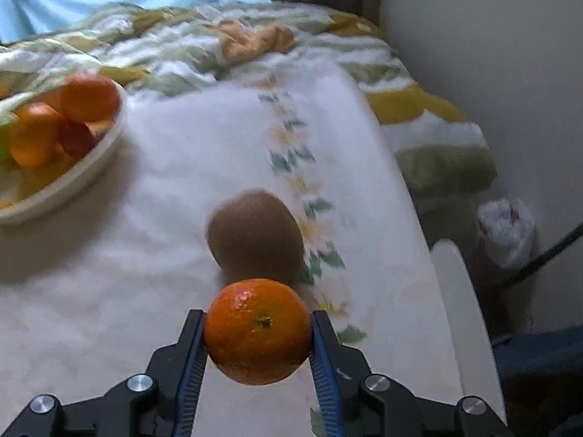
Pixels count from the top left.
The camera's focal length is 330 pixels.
For the orange at pixel (258, 330), the width is 1.4 inches.
Depth comparison of the brown kiwi at pixel (255, 235) and the orange at pixel (258, 330): the farther is the brown kiwi.
The vector from the brown kiwi at pixel (255, 235) to the orange at pixel (258, 330) has a length of 3.5 inches.
